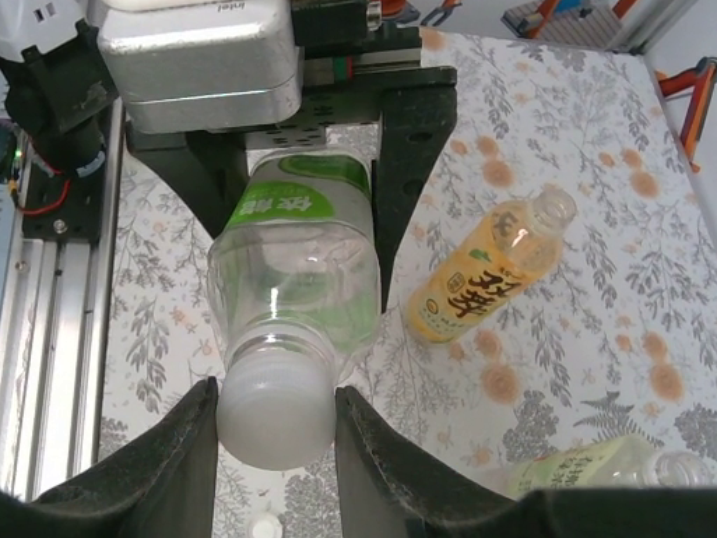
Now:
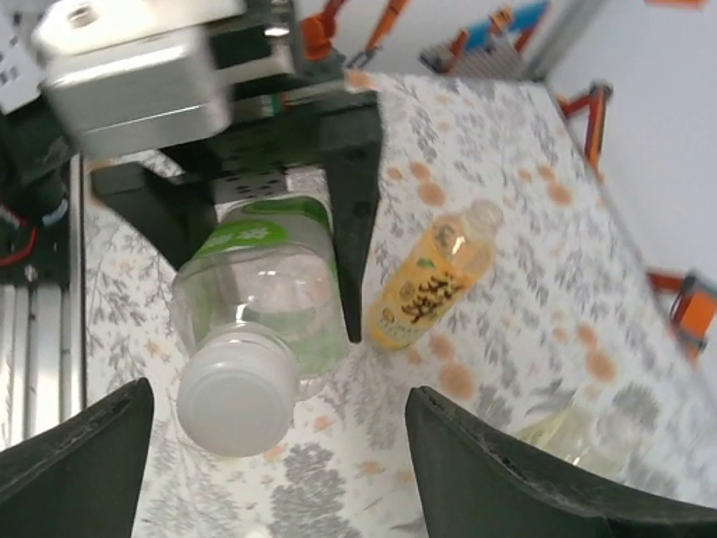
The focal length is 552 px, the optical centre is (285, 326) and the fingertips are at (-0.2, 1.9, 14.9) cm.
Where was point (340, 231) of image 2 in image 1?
[384, 205]
